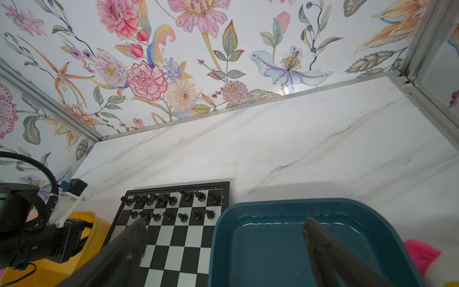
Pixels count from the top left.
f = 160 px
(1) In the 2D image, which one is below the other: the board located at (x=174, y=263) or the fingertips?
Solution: the board located at (x=174, y=263)
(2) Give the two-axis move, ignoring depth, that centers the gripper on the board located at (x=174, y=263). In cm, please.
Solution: left 9.0 and down 25.2
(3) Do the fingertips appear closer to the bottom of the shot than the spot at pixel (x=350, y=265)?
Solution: no
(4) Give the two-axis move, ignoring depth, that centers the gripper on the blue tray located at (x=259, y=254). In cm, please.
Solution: right 6.5 and down 21.3
